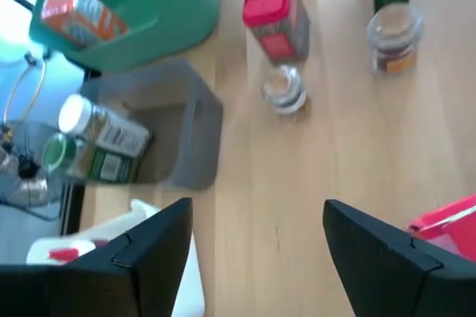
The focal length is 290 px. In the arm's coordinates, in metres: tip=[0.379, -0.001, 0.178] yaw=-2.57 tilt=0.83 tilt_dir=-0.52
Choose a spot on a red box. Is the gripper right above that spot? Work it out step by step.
Red box: at (466, 231)
Going straight down, the gripper lands at: (333, 244)
Offset right in the picture ≈ 0.075 m
Offset up in the picture ≈ -0.007 m (measured parallel to the ground, though from here the point appears above the landing spot)
Picture right, in the arm's axes = (cos(yaw), sin(yaw)) = (cos(-2.57), sin(-2.57)) = (-0.841, -0.541)
Picture up, in the arm's axes = (-sin(yaw), cos(yaw)) = (0.541, -0.841)
Move = offset right × picture right + offset up × picture up = 0.075 × (-0.841, -0.541) + (-0.007) × (0.541, -0.841) = (-0.067, -0.035) m
Target = tip + move = (0.379, -0.001) + (-0.067, -0.035) = (0.312, -0.036) m
Distance to move = √((-0.067)² + (-0.035)²) = 0.076 m
Lined up (within 0.02 m)? 0.076 ≥ 0.02, so no
